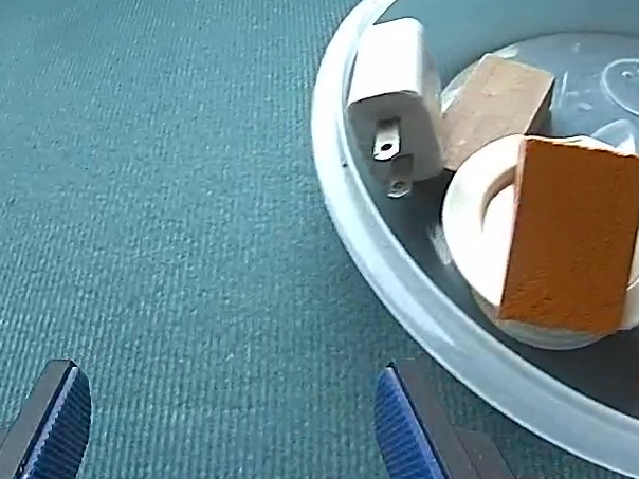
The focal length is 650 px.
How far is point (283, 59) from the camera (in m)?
0.255
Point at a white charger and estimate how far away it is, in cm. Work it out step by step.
Position in the image: (394, 115)
Opposite edges: (346, 110), (439, 105)
Apparent size = sqrt((439 - 346)**2 + (110 - 105)**2) = 93 px
True size ~ 2.5 cm
Depth = focal length * true size / apparent size = 650 * 2.5 / 93 = 17.5 cm
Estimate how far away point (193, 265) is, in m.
0.193
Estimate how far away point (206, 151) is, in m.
0.226
